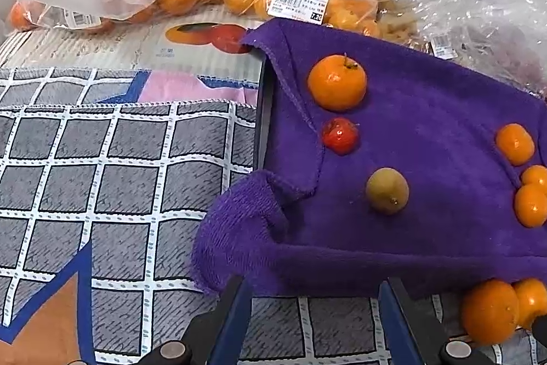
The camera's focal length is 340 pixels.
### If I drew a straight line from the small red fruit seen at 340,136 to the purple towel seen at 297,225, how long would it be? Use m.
0.066 m

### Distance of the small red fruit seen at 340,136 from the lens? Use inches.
8.5 in

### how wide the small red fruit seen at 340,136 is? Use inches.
1.0 in

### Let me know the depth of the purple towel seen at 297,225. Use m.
0.191 m

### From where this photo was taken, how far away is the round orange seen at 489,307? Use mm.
170 mm

